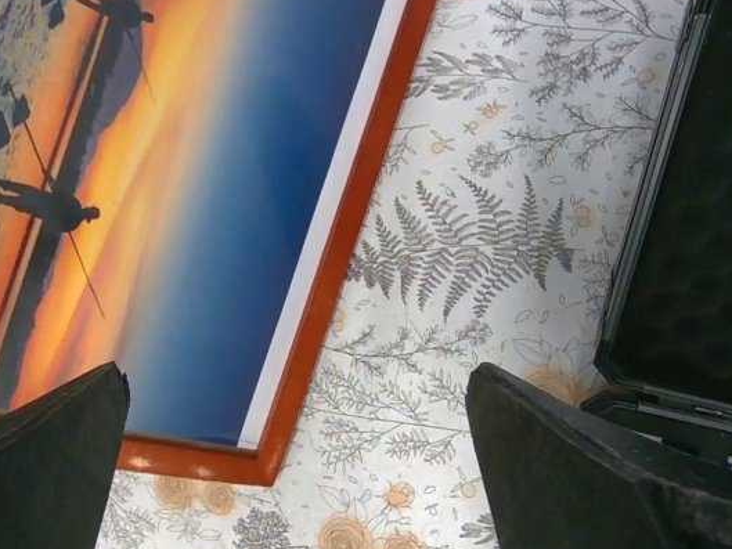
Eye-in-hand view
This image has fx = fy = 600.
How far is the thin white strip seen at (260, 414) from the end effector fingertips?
It measures 0.289 m.
